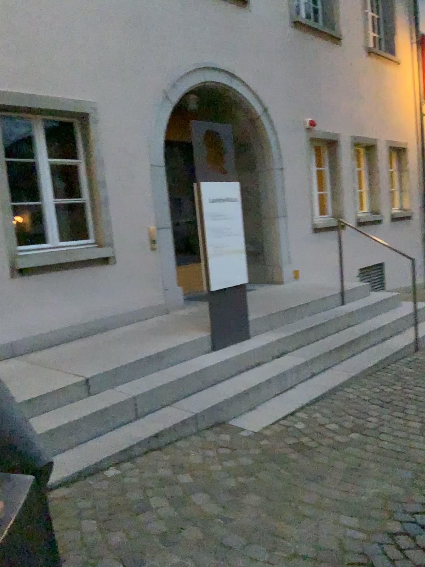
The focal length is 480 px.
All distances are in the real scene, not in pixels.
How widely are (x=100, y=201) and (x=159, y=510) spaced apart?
3284 mm

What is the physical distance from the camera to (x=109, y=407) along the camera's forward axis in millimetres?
3309

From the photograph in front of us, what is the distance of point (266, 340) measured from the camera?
14.6 feet

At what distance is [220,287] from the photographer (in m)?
4.32

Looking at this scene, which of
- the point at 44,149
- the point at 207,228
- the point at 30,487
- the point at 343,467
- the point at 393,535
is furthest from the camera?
the point at 44,149

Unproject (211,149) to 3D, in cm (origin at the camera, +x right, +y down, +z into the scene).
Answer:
(0, -119, 427)

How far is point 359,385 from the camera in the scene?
422cm

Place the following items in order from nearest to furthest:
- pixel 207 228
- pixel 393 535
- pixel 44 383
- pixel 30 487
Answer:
pixel 30 487 < pixel 393 535 < pixel 44 383 < pixel 207 228

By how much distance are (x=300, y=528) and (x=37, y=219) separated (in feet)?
11.7

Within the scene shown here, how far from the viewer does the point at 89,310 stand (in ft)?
15.9

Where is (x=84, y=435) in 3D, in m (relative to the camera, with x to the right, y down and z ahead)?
(-0.80, 0.95, 3.04)

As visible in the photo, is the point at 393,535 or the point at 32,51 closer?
the point at 393,535

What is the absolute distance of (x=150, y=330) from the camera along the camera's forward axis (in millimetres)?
4629

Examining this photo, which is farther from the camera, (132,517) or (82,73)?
(82,73)

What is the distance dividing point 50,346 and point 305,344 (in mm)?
2454

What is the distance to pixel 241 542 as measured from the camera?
7.16 feet

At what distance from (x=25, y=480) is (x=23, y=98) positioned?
4029mm

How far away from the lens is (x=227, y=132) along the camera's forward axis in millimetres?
4430

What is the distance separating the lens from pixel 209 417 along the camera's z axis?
11.5ft

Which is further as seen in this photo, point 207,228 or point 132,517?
point 207,228

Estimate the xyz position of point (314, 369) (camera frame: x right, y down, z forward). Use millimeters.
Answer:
(934, 787, 4448)

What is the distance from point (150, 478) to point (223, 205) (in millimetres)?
2449

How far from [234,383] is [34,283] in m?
2.04
